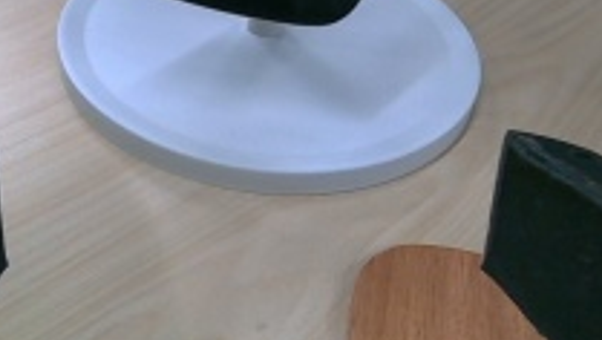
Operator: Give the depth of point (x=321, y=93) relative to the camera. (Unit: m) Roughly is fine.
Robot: Roughly 0.28 metres from the viewpoint.
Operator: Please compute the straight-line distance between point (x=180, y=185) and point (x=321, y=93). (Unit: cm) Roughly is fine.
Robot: That's roughly 8 centimetres.
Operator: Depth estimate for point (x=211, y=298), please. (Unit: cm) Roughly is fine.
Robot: Looks like 21 centimetres.
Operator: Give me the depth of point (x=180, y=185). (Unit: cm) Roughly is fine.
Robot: Looks like 24 centimetres.
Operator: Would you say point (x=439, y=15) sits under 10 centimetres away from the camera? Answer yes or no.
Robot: no
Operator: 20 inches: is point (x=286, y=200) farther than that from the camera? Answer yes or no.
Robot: no
